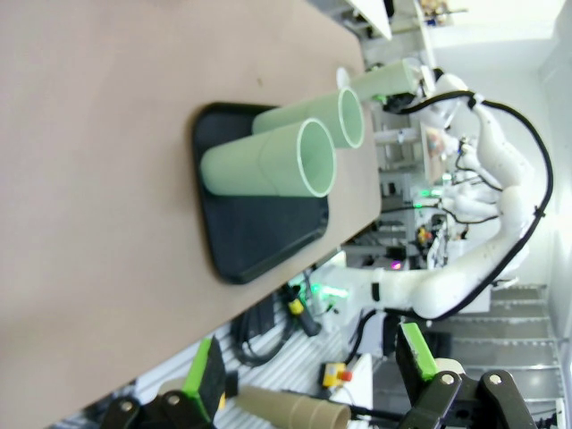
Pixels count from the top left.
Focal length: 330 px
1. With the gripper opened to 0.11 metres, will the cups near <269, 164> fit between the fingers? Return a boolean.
true
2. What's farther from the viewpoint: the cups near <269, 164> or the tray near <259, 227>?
the tray
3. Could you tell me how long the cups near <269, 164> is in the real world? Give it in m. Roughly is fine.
~0.17 metres
